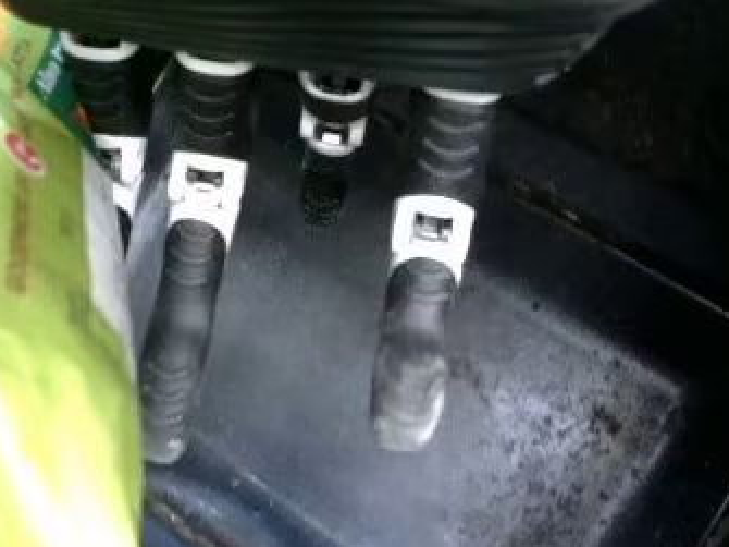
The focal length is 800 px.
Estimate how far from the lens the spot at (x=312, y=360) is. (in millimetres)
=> Approx. 325 millimetres.
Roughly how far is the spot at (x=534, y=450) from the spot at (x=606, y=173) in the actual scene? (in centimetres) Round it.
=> Approx. 11 centimetres.
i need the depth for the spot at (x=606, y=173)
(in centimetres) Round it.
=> Approx. 26 centimetres.
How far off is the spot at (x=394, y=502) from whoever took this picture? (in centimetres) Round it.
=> Approx. 30 centimetres.
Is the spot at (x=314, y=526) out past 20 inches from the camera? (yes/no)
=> No.
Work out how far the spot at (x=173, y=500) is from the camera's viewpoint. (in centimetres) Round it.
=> Approx. 30 centimetres.
